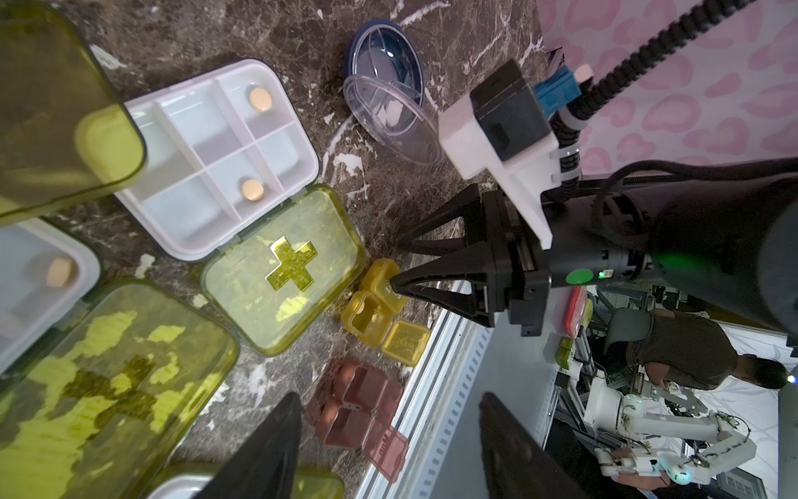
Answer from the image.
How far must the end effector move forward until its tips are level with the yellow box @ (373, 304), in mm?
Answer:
115
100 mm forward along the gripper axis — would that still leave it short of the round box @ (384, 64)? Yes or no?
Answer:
yes
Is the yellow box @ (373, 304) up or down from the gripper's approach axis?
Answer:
down
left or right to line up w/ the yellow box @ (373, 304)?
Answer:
left
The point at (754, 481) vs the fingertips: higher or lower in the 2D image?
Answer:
lower
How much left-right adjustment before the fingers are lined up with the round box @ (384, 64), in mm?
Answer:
4 left
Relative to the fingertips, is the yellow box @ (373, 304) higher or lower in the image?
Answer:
higher
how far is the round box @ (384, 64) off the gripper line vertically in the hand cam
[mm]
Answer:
110 up
